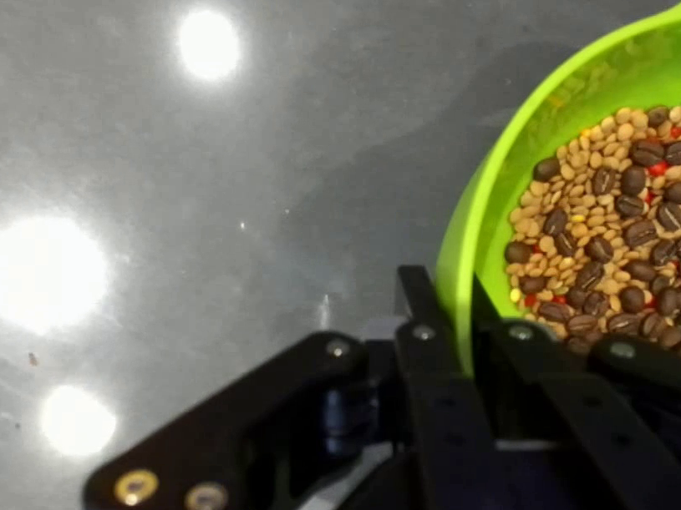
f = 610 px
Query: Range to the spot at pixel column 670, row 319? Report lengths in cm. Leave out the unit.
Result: 22.5
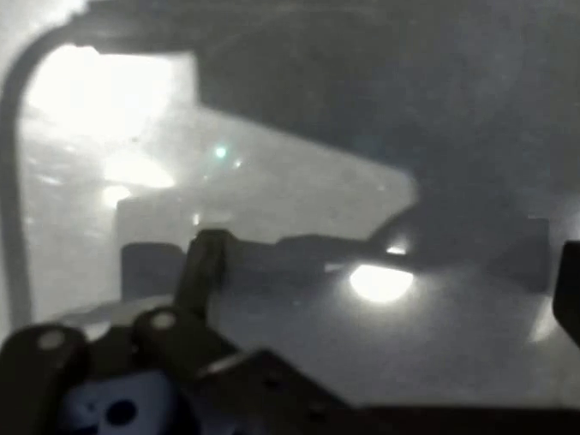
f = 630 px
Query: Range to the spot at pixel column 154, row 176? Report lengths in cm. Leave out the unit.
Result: 15.7
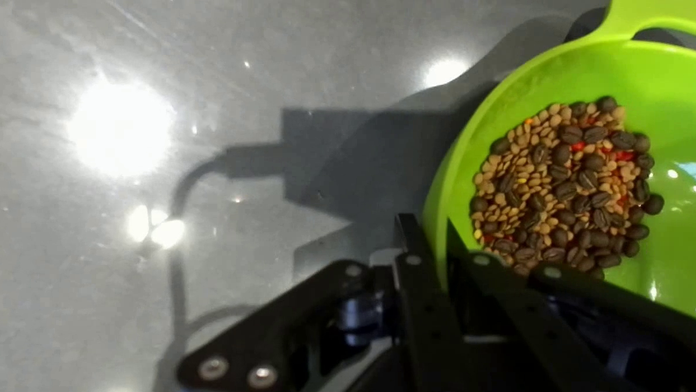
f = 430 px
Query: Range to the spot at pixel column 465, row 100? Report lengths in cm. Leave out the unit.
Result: 22.0
